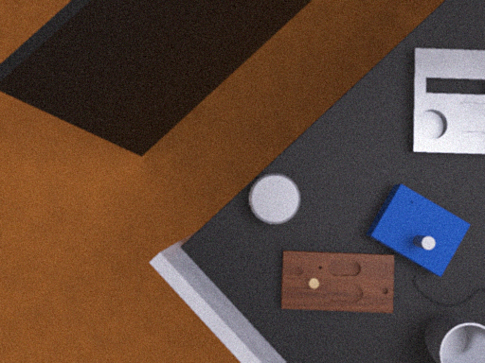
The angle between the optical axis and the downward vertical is 3°.
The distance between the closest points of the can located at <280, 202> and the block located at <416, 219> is 13 centimeters.
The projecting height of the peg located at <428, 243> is 4 centimeters.
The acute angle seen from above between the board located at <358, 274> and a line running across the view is 2°.
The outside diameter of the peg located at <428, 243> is 2 centimeters.
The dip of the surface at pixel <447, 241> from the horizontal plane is 0°.
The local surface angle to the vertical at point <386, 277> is 90°.
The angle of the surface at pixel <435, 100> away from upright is 90°.
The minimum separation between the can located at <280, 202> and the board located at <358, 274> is 5 centimeters.
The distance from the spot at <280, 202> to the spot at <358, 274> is 18 centimeters.
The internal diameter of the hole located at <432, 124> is 5 centimeters.
